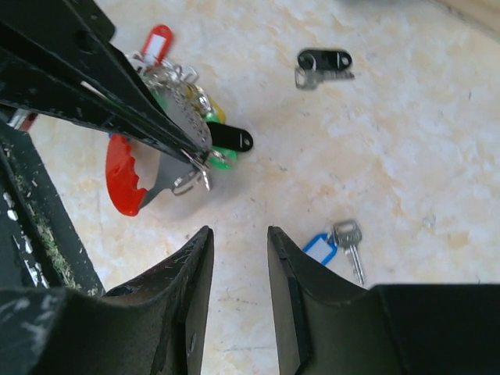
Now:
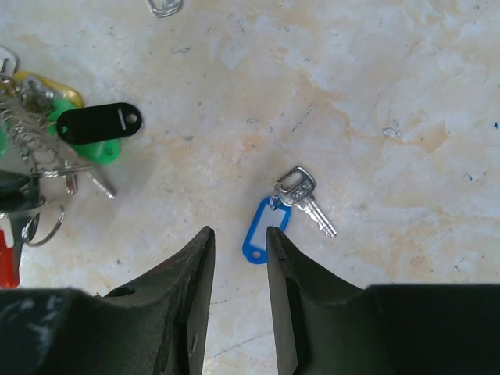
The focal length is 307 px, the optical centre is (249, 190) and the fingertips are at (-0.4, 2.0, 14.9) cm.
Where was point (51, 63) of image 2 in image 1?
[213, 87]
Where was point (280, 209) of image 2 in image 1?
[329, 246]
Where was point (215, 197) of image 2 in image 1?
[284, 217]
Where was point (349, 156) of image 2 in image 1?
[393, 228]
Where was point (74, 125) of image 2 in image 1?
[213, 131]
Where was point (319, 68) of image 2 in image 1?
[390, 160]
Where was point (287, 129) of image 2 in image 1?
[355, 191]
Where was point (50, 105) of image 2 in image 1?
[202, 112]
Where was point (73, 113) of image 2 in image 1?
[215, 122]
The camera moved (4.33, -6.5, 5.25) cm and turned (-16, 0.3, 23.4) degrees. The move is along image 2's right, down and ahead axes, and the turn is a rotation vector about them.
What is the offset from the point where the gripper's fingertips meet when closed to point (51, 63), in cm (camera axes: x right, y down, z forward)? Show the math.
Match in image 1: (213, 87)
Lens distortion: small
Corrected for the turn = (213, 87) rotated by (16, -0.3, -23.4) degrees = (144, 9)
Shift in x = 144 - 51 = 93 px
Pixels from centre = 144 - 249 = -105 px
Depth = (focal length * move right - pixels from centre * move ahead) / shift = (307 * 4.33 - (-105) * 5.25) / 93 = (1329.31 - (-551.25)) / 93 = 1880.56 / 93 = 20.2 cm
Right of the camera ≈ -13.3 cm
Down from the camera ≈ -8.4 cm
From the fingertips = (right, down, depth) - fingertips = (-13.3, -8.4, 20.2) - (-0.4, 2.0, 14.9) = (-12.9, -10.4, 5.3) cm
Between the fingers? no
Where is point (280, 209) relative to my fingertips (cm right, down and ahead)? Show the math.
Match in image 1: (329, 246)
Lens distortion: small
Corrected for the turn = (329, 246) rotated by (16, -0.3, -23.4) degrees = (326, 126)
Shift in y = 126 - 209 = -83 px
Pixels from centre = 126 - 190 = -64 px
Depth = (focal length * move down - pixels from centre * move ahead) / shift = (307 * (-6.5) - (-64) * 5.25) / (-83) = (-1995.5 - (-336)) / (-83) = -1659.5 / (-83) = 20.0 cm
Right of the camera = (x - centre x) * depth / focal length = (280 - 249) * 20.0 / 307 = 2.0 cm
Down from the camera = (y - centre y) * depth / focal length = (209 - 190) * 20.0 / 307 = 1.2 cm
From the fingertips = (right, down, depth) - fingertips = (2.0, 1.2, 20.0) - (-0.4, 2.0, 14.9) = (2.4, -0.8, 5.1) cm
Between the fingers? no
